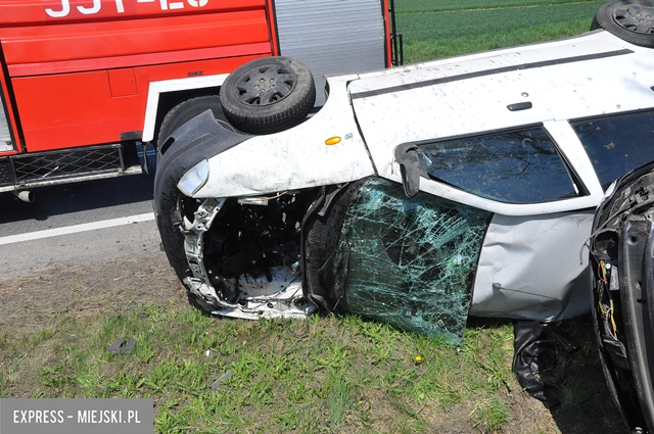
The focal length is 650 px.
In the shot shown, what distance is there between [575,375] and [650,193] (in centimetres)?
131

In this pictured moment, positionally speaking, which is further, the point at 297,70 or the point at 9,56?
the point at 9,56

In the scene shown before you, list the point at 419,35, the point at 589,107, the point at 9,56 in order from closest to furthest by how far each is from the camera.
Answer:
the point at 589,107
the point at 9,56
the point at 419,35

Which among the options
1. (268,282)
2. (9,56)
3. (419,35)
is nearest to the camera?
(268,282)

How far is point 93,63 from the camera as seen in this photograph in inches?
260

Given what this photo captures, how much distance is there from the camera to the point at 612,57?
4348 mm

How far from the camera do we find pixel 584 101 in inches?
158

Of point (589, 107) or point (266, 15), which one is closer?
point (589, 107)

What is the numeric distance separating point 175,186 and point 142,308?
47.4 inches

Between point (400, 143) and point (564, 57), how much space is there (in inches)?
56.1

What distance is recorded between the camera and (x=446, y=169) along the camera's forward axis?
3.81 meters

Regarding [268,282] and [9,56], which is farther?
[9,56]

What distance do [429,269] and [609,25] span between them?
251cm

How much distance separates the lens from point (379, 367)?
4.13 meters

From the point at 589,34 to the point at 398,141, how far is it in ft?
6.98

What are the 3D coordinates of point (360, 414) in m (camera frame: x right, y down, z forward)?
(0.19, 1.16, 3.79)

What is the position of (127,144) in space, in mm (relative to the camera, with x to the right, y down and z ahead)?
(-2176, -790, 7047)

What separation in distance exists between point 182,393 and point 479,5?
2480 cm

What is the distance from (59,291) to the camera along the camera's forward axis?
521 centimetres

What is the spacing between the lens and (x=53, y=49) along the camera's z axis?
645cm

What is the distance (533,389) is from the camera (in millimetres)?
3850

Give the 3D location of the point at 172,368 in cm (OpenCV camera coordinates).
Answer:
(-100, 98, 417)

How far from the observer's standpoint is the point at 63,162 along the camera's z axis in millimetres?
6805
